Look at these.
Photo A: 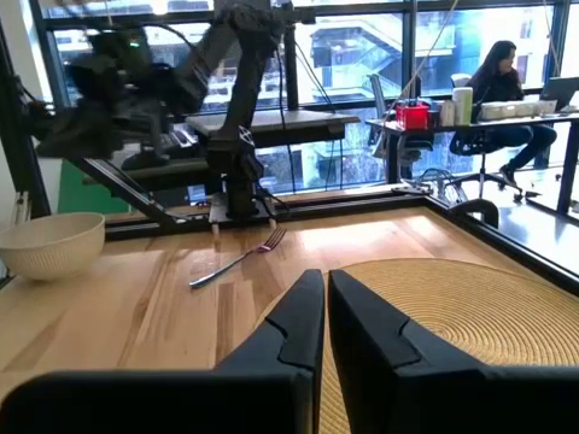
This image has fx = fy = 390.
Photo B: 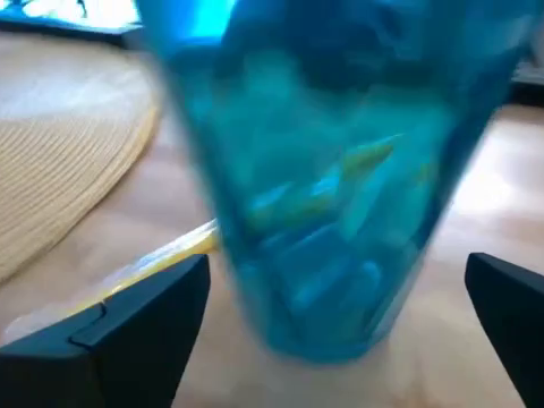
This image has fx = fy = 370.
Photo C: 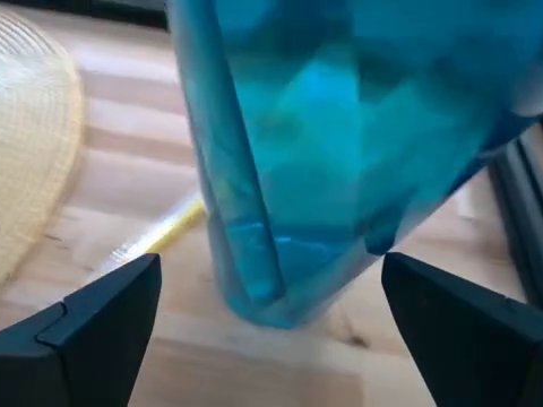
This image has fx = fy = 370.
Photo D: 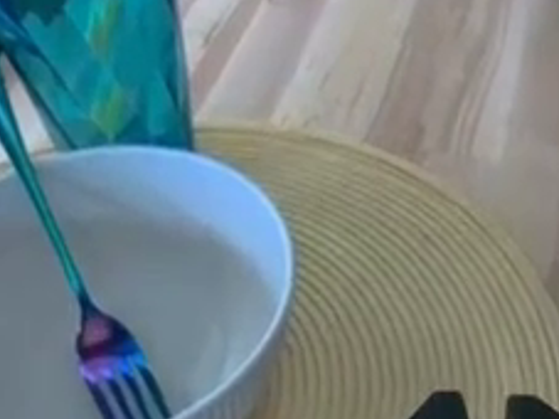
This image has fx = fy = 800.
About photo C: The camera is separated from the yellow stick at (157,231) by 0.2 m.
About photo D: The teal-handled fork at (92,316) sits 0.3 m from the camera.
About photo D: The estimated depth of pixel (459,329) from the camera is 0.4 m.
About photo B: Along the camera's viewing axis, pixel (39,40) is 0.4 m out.
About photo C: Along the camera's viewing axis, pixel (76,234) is 0.2 m out.
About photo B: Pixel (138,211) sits 0.2 m from the camera.
